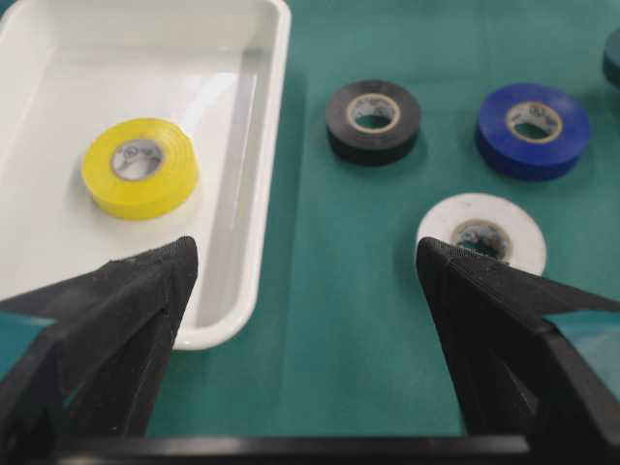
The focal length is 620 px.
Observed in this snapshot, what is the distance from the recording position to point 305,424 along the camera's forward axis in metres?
0.338

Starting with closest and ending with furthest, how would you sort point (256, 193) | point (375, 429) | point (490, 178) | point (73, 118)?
1. point (375, 429)
2. point (256, 193)
3. point (490, 178)
4. point (73, 118)

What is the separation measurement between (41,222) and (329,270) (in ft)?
0.650

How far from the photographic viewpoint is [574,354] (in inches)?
3.56

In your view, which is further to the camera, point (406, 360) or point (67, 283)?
point (406, 360)

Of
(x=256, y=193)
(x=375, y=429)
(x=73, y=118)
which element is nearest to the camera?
(x=375, y=429)

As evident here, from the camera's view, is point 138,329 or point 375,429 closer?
point 138,329

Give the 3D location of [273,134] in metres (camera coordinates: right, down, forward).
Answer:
(-0.018, -0.061, 0.403)

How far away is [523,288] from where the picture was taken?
11.7 cm

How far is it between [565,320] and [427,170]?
0.337 m

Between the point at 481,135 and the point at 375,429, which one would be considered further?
the point at 481,135

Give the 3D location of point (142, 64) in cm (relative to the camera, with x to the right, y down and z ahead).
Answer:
(-12.8, -13.2, 49.8)

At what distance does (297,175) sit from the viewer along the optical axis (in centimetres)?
43.2

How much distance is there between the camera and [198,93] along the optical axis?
1.566 feet

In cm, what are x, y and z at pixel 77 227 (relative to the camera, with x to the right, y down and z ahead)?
(-15.1, 0.0, 41.3)

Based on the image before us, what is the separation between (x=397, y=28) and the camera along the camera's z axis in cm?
50.9

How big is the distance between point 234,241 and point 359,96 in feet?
0.467

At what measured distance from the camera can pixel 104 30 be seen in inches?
19.71

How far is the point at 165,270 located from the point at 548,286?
80 millimetres

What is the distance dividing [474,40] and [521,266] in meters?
0.221

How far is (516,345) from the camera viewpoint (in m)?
0.105

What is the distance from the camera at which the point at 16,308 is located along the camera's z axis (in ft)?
0.344

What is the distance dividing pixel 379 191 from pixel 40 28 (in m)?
0.304
